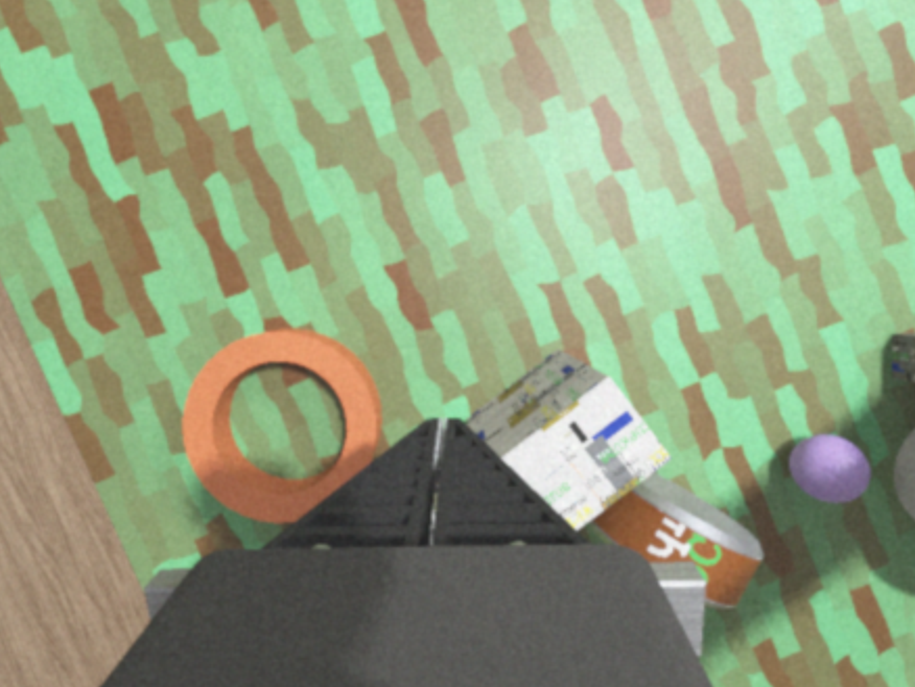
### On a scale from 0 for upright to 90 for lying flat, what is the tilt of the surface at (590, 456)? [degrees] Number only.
90

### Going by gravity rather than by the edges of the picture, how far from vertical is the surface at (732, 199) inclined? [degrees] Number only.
90

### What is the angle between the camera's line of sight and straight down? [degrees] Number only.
6

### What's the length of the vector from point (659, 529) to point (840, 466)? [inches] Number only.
4.9

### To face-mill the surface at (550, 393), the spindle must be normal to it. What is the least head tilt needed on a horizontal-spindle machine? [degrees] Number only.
0

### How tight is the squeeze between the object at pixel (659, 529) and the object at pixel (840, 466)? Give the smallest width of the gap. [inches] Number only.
1.9

